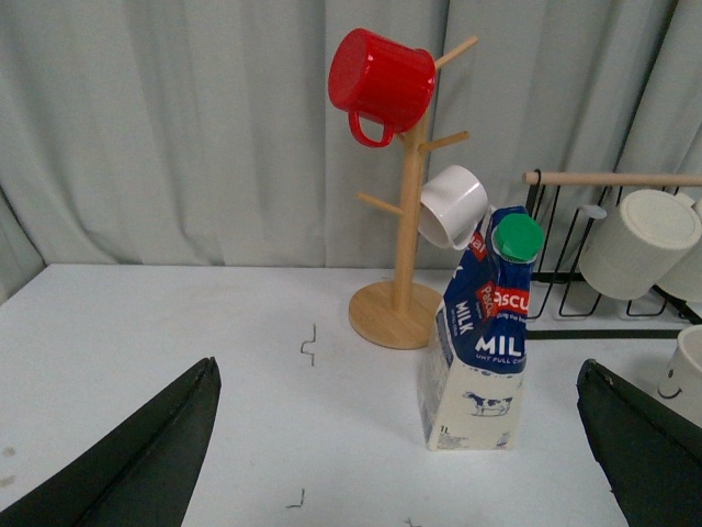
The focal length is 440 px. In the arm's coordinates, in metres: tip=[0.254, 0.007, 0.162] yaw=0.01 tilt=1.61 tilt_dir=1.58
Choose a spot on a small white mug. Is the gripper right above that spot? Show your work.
Small white mug: pixel (678, 390)
Going straight down, the gripper lands: below the picture
Error right in the picture ~ 0.276 m
Error up in the picture ~ 0.198 m
Picture right, in the arm's axes = (cos(yaw), sin(yaw)) = (cos(0.01), sin(0.01)) = (1.000, 0.010)
Picture up, in the arm's axes = (-sin(yaw), cos(yaw)) = (-0.010, 1.000)
Move = error right * picture right + error up * picture up = 0.276 * (1.000, 0.010) + 0.198 * (-0.010, 1.000) = (0.274, 0.201) m
Goal = tip + move = (0.254, 0.007) + (0.274, 0.201) = (0.528, 0.208) m
Length of the move = sqrt(0.274**2 + 0.201**2) = 0.340 m
Lined up (within 0.02 m)? 0.340 >= 0.02, so no
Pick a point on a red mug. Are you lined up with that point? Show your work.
Red mug: pixel (381, 79)
Going straight down, the gripper lands: below the picture
Error right in the picture ~ 0.013 m
Error up in the picture ~ 0.291 m
Picture right, in the arm's axes = (cos(yaw), sin(yaw)) = (cos(0.01), sin(0.01)) = (1.000, 0.010)
Picture up, in the arm's axes = (-sin(yaw), cos(yaw)) = (-0.010, 1.000)
Move = error right * picture right + error up * picture up = 0.013 * (1.000, 0.010) + 0.291 * (-0.010, 1.000) = (0.010, 0.291) m
Goal = tip + move = (0.254, 0.007) + (0.010, 0.291) = (0.264, 0.298) m
Length of the move = sqrt(0.010**2 + 0.291**2) = 0.291 m
Lined up (within 0.02 m)? 0.291 >= 0.02, so no
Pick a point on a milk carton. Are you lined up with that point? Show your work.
Milk carton: pixel (472, 378)
Going straight down, the gripper lands: below the picture
Error right in the picture ~ 0.083 m
Error up in the picture ~ 0.160 m
Picture right, in the arm's axes = (cos(yaw), sin(yaw)) = (cos(0.01), sin(0.01)) = (1.000, 0.010)
Picture up, in the arm's axes = (-sin(yaw), cos(yaw)) = (-0.010, 1.000)
Move = error right * picture right + error up * picture up = 0.083 * (1.000, 0.010) + 0.160 * (-0.010, 1.000) = (0.081, 0.161) m
Goal = tip + move = (0.254, 0.007) + (0.081, 0.161) = (0.335, 0.168) m
Length of the move = sqrt(0.081**2 + 0.161**2) = 0.180 m
Lined up (within 0.02 m)? 0.180 >= 0.02, so no
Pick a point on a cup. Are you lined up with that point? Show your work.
Cup: pixel (454, 198)
Going straight down, the gripper lands: below the picture
Error right in the picture ~ 0.103 m
Error up in the picture ~ 0.361 m
Picture right, in the arm's axes = (cos(yaw), sin(yaw)) = (cos(0.01), sin(0.01)) = (1.000, 0.010)
Picture up, in the arm's axes = (-sin(yaw), cos(yaw)) = (-0.010, 1.000)
Move = error right * picture right + error up * picture up = 0.103 * (1.000, 0.010) + 0.361 * (-0.010, 1.000) = (0.099, 0.362) m
Goal = tip + move = (0.254, 0.007) + (0.099, 0.362) = (0.353, 0.369) m
Length of the move = sqrt(0.099**2 + 0.362**2) = 0.375 m
Lined up (within 0.02 m)? 0.375 >= 0.02, so no
